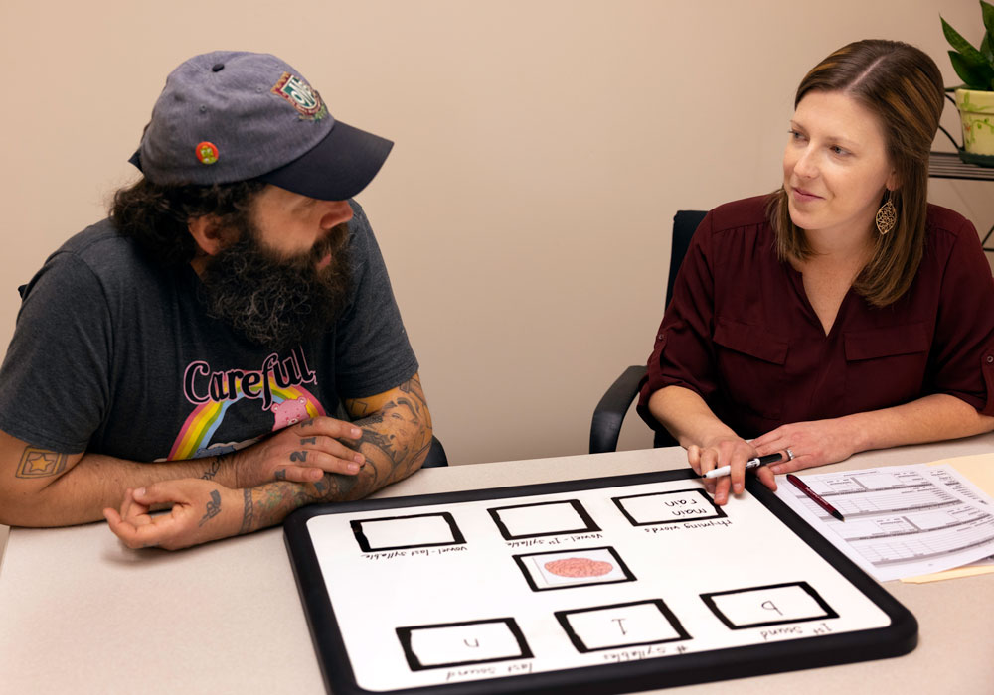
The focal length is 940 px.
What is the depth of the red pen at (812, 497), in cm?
155.4
